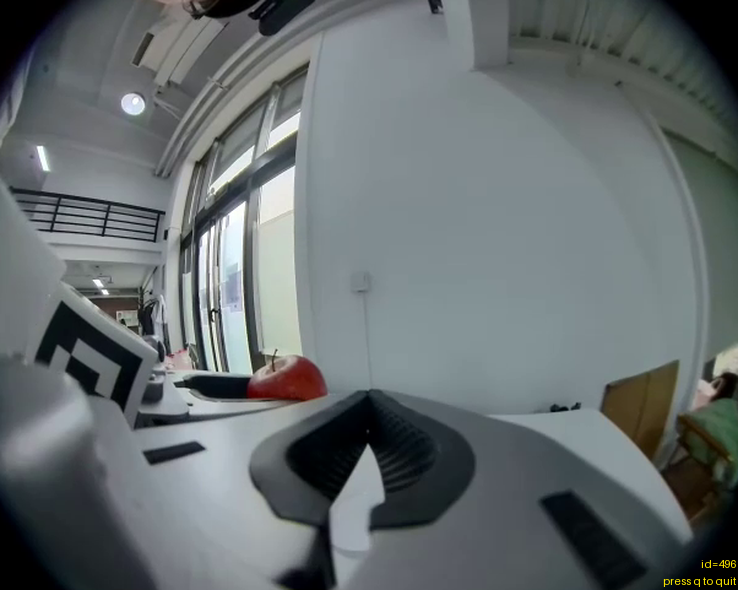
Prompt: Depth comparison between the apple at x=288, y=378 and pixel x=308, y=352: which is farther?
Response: pixel x=308, y=352

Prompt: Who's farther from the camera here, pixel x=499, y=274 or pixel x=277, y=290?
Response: pixel x=277, y=290

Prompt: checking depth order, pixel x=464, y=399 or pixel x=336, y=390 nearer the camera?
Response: pixel x=464, y=399

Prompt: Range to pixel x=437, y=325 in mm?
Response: 677

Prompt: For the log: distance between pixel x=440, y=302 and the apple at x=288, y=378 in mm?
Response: 629

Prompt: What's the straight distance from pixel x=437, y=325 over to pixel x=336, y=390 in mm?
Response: 583

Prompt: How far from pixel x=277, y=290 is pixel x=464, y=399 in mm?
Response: 1487

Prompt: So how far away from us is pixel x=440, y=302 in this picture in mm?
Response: 673

